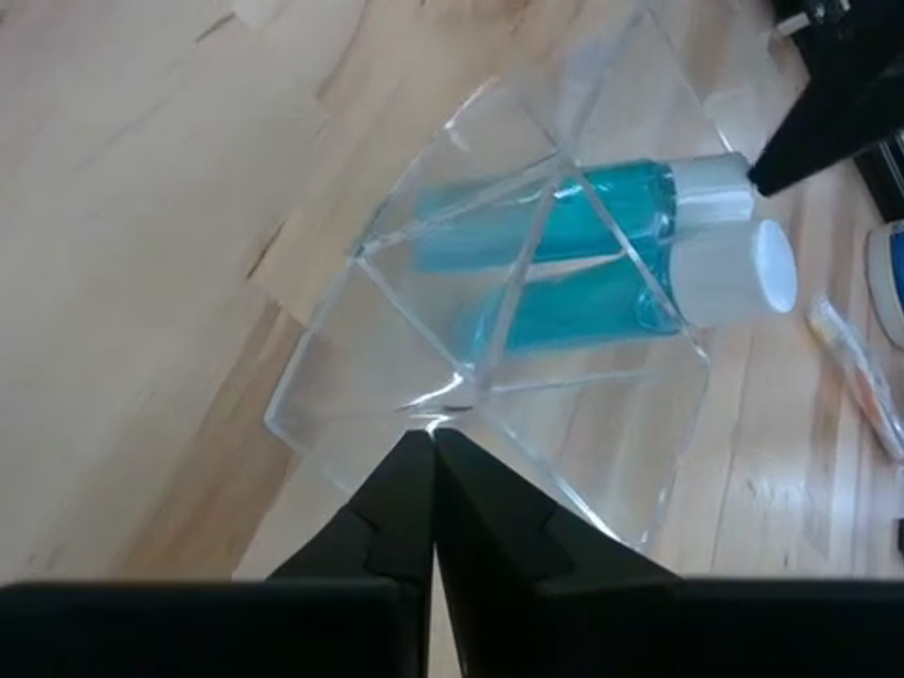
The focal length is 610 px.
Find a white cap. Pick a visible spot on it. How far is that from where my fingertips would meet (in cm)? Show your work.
Where the fingertips would meet: pixel (437, 452), depth ≈ 11.0 cm
White cap: pixel (735, 275), depth ≈ 13.8 cm
Forward = object depth − fingertip depth = 13.8 − 11.0 = 2.8 cm
Right of the fingertips ≈ 7.0 cm
Down from the fingertips ≈ -3.5 cm
Total distance = √(forward² + right² + down²) = √(2.8² + 7.0² + (-3.5)²) = 8.3 cm
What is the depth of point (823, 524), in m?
0.38
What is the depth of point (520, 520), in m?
0.07
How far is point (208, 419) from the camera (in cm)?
15.2
